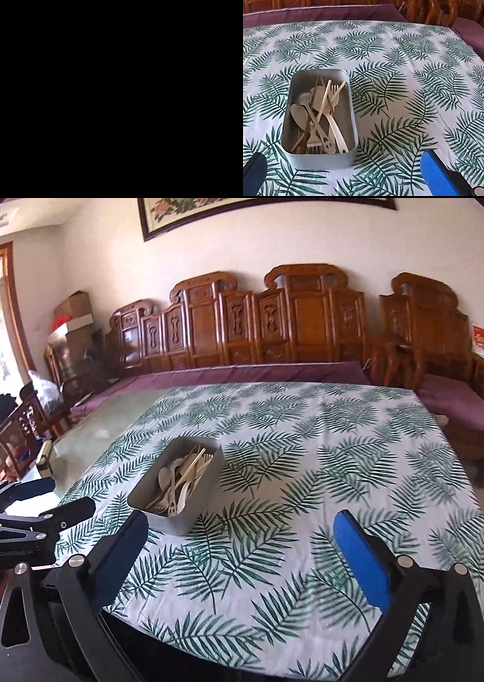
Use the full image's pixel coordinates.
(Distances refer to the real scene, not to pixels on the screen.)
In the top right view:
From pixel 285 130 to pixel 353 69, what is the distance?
0.27m

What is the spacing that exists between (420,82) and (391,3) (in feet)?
3.50

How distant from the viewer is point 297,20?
1010 millimetres

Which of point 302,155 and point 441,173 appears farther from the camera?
point 302,155

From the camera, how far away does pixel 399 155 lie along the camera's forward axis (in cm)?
33.9

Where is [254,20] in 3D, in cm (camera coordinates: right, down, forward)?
(-69.2, -50.6, 101.8)

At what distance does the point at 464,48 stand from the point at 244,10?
1465 millimetres

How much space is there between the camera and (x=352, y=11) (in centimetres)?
115.5

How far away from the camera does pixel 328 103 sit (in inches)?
15.02

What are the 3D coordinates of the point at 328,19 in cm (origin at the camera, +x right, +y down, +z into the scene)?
(-19.2, -45.8, 103.2)

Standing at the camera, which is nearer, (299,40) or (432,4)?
(299,40)

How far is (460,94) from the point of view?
0.48 m

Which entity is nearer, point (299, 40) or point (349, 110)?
point (349, 110)

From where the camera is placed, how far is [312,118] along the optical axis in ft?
1.15

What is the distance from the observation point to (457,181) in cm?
8.2

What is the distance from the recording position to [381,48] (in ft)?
2.00

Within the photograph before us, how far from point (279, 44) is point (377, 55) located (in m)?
0.33
